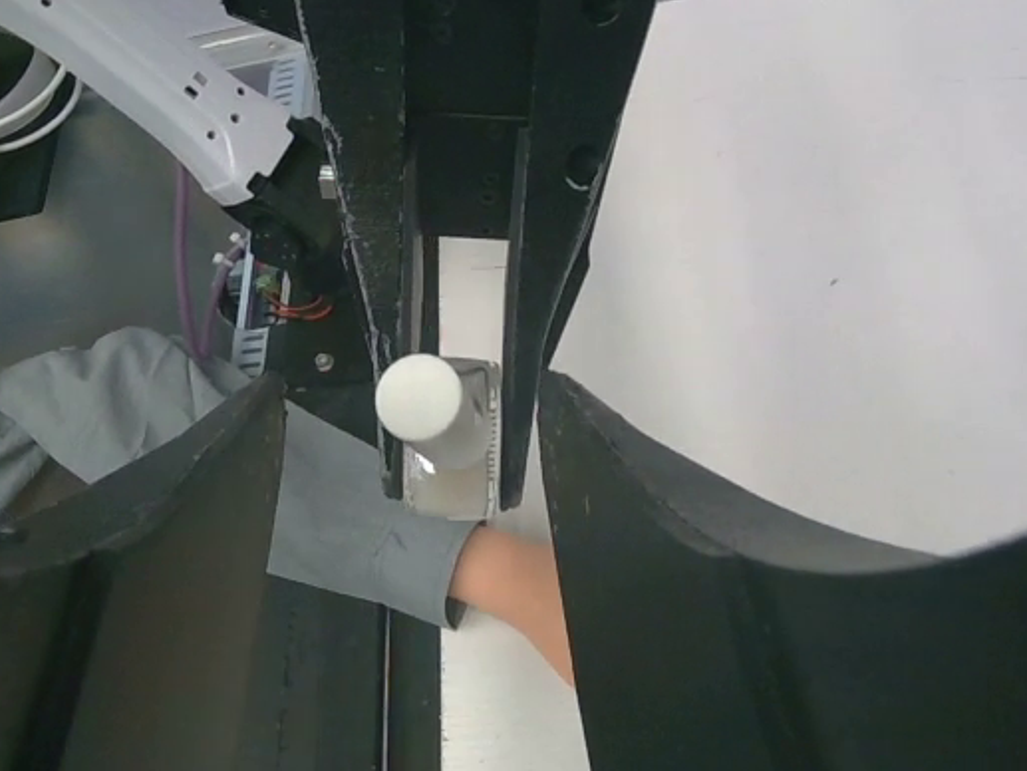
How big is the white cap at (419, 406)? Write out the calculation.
Real size ≈ 1.8 cm
Edges: (419, 354), (419, 442)
Size in pixels = 442 - 354 = 88 px
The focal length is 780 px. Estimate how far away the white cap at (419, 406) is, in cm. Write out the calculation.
Depth = focal length · real size / size in pixels = 780 · 1.8 / 88 = 16.0 cm
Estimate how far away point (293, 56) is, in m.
0.764
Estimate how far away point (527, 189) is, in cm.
16.5
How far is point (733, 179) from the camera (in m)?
0.573
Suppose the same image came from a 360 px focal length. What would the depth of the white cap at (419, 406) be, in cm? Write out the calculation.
Depth = focal length · real size / size in pixels = 360 · 1.8 / 88 = 7.4 cm
